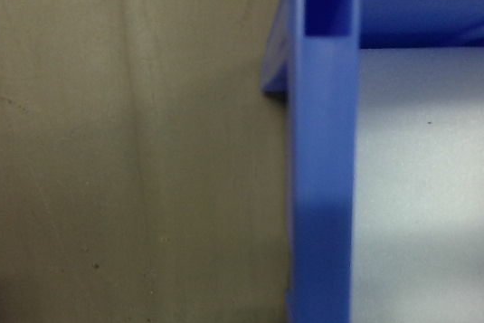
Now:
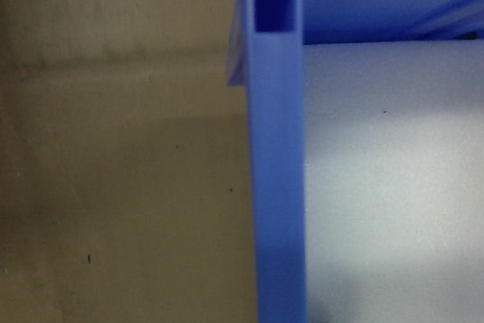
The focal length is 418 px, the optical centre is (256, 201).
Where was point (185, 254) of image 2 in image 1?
out of view
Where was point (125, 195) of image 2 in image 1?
out of view
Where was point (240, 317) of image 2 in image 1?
out of view
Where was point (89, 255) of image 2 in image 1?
out of view
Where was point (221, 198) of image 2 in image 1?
out of view
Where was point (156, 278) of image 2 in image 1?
out of view
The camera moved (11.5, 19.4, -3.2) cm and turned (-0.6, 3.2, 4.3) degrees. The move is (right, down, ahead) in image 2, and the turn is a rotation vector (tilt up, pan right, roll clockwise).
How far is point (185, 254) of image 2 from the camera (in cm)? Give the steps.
In image 1: out of view, so can't triangulate
Estimated depth ≈ 30.4 cm
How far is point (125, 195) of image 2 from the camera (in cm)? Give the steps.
In image 1: out of view, so can't triangulate
Estimated depth ≈ 29.1 cm
